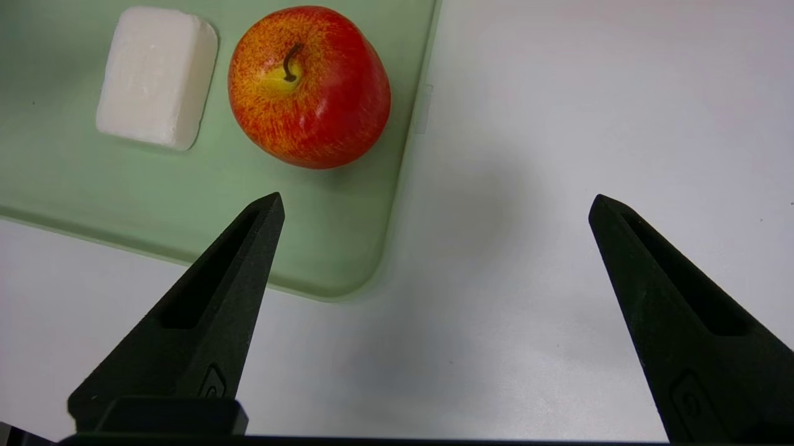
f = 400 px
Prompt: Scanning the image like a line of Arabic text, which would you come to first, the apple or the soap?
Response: the apple

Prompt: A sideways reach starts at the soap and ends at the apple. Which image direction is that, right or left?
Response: right

